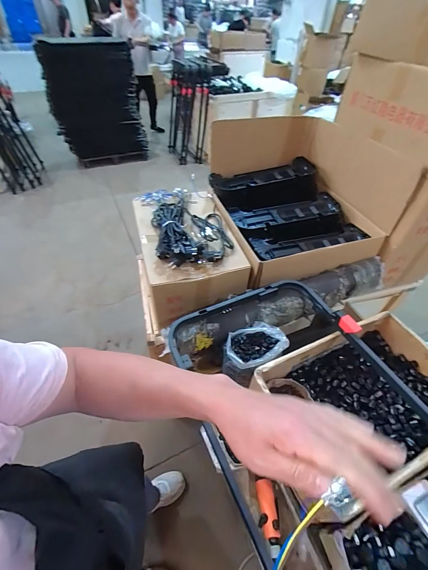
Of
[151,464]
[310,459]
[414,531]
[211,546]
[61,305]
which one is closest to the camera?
[310,459]

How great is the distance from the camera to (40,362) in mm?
334

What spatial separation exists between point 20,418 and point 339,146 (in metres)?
1.351

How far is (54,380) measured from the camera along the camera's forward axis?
340 millimetres

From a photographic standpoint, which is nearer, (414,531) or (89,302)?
(414,531)

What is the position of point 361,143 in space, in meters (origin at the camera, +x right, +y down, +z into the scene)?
(0.583, -0.558, 1.077)

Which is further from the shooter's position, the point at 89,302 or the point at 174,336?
the point at 89,302

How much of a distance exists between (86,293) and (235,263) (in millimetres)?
1568

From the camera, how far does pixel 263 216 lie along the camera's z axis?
111.2 cm

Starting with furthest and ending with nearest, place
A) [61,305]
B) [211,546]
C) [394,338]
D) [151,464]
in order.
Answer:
[61,305]
[151,464]
[211,546]
[394,338]

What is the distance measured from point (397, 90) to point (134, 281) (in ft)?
6.174

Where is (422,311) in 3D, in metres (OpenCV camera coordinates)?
(1.574, 0.201, 2.058)

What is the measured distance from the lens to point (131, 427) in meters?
1.414

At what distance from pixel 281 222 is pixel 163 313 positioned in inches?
23.44

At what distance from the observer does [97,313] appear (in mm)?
1998

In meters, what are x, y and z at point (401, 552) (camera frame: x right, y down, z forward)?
(0.386, 0.551, 0.561)

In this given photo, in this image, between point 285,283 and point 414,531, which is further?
point 285,283

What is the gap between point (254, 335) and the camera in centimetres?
84.0

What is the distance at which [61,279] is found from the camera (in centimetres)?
218.4

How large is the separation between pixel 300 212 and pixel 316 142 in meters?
0.354

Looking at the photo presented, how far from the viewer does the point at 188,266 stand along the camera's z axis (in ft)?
3.058

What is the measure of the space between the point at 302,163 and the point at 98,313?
5.436ft

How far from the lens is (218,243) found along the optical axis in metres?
0.982
